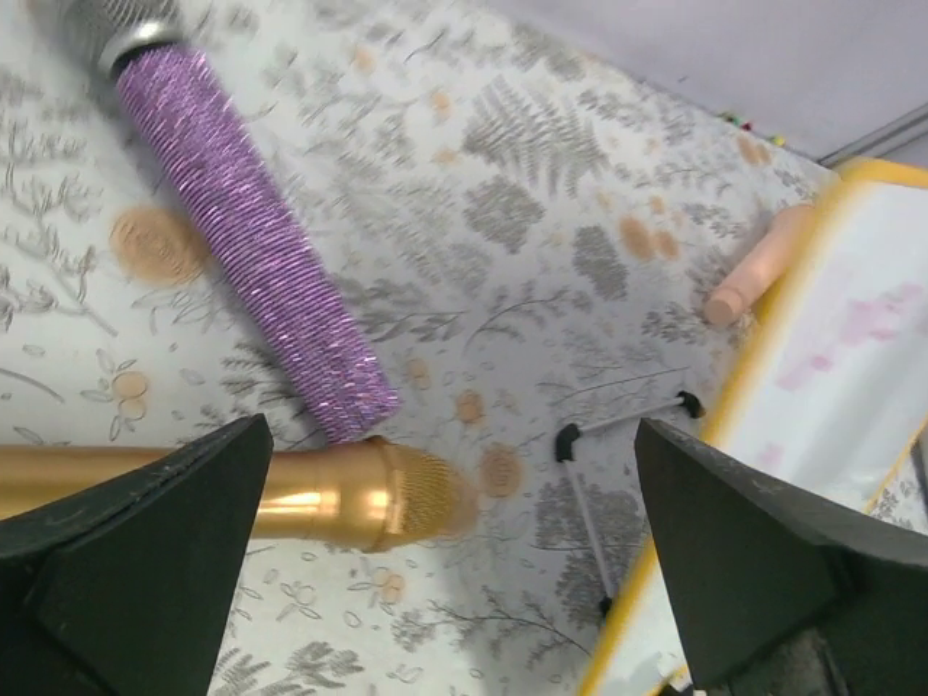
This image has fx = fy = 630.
Suppose the camera were aimed squarely at the gold microphone at (371, 496). Which way, left or right, should it pan to center the purple glitter microphone at (123, 32)? -> left
To approach the purple glitter microphone at (123, 32) from its side facing toward the gripper, should you come in from the right or left, in the camera's view? -> right
Using top-left origin pixel coordinates, which of the gold microphone at (371, 496) or the purple glitter microphone at (123, 32) has the maximum vertical coordinate? -> the gold microphone
